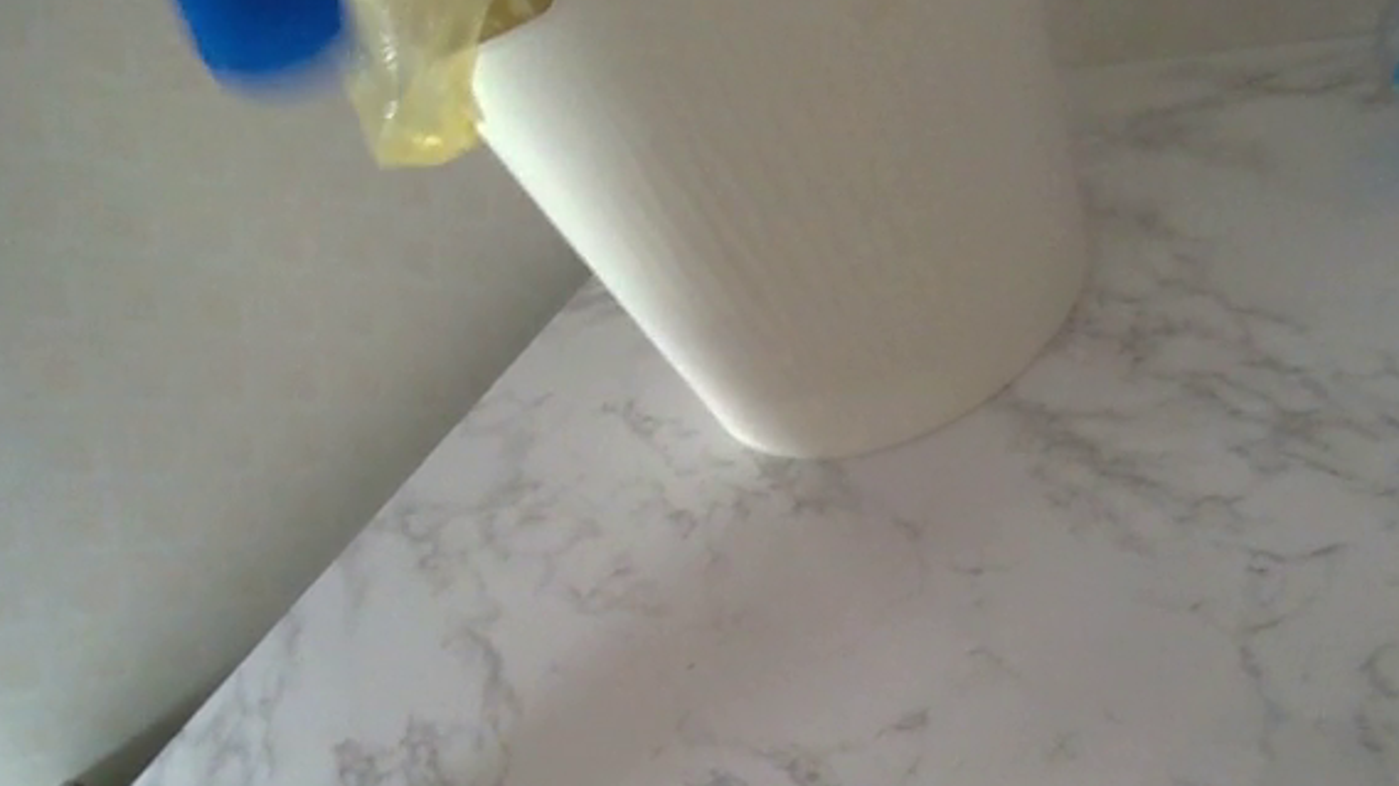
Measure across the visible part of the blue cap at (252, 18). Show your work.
True span ≈ 2.9 cm
Edge pixels: (181, 18), (348, 18)
Span in the image = 348 − 181 = 167 px
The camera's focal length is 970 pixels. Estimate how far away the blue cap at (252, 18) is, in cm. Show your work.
Distance = focal length × true span / span in the image = 970 × 2.9 / 167 = 16.8 cm
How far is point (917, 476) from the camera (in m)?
0.450
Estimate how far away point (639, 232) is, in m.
0.389
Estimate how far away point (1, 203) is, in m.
0.568
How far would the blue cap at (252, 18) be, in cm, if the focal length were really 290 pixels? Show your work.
Distance = focal length × true span / span in the image = 290 × 2.9 / 167 = 5.0 cm
